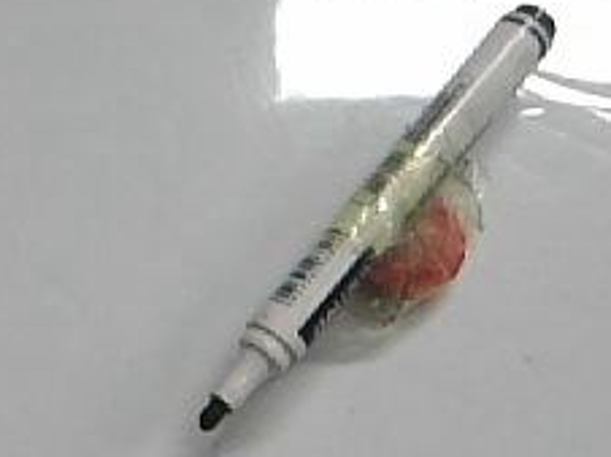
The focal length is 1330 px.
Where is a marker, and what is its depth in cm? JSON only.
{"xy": [369, 225], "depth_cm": 31.0}
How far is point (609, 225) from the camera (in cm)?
33.9
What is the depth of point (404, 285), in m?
0.322
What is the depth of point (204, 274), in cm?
33.2
